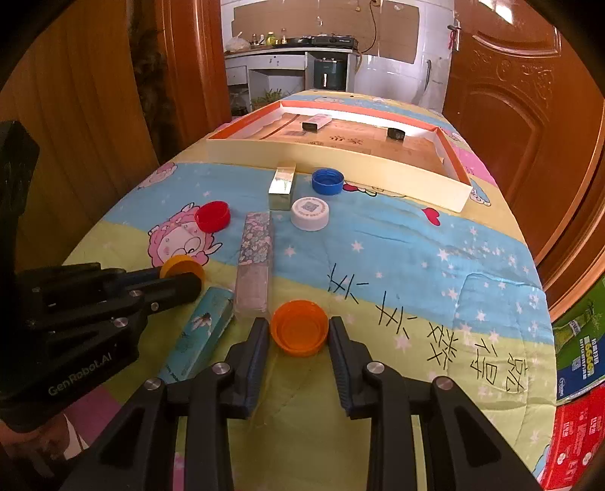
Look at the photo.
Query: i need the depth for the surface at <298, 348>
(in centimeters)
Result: Depth: 11.5 cm.
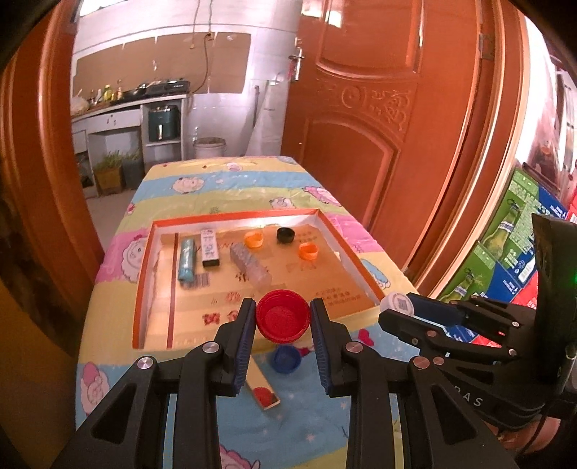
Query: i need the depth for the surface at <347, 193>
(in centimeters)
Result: Depth: 84.6 cm.
